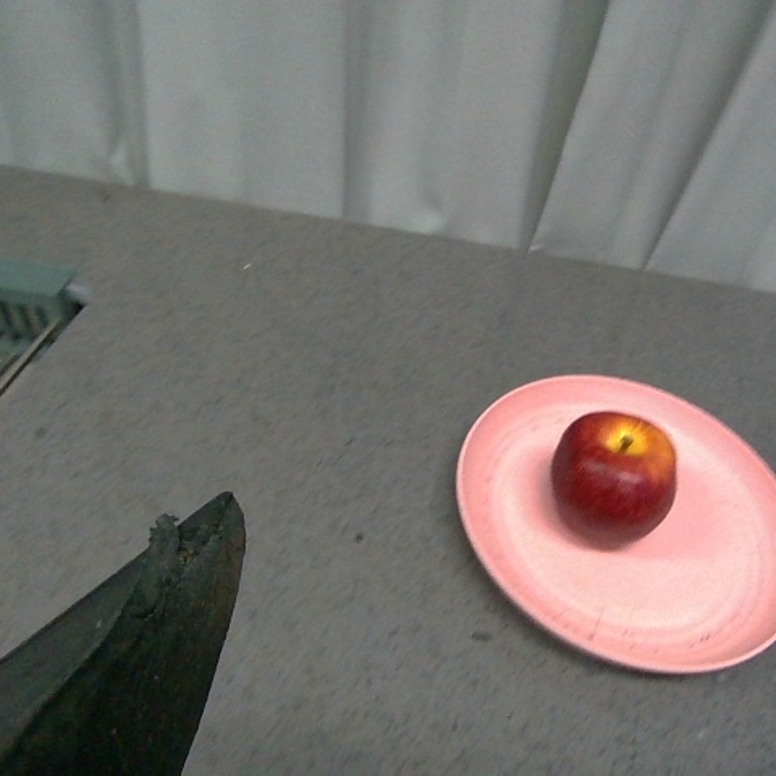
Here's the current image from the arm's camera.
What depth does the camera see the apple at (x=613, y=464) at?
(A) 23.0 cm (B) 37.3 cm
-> (B)
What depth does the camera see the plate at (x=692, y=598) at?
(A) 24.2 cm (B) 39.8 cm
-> (B)
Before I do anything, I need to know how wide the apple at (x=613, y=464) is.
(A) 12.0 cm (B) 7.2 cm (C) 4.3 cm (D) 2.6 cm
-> (B)
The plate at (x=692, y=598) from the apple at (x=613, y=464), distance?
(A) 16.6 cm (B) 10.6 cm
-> (B)
